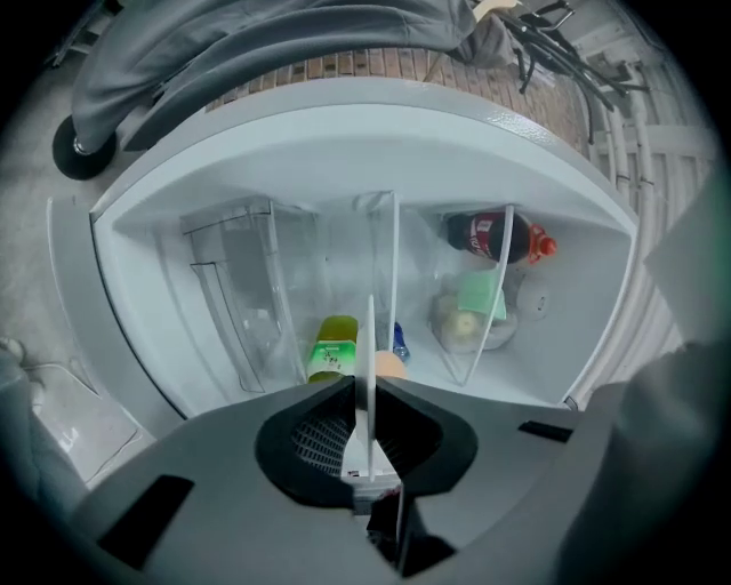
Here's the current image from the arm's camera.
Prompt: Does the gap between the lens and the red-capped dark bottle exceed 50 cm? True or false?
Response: false

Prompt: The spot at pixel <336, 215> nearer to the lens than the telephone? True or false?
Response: not in view

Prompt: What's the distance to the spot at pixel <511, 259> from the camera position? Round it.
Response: 26 cm

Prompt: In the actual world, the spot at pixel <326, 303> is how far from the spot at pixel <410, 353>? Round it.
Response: 30 cm

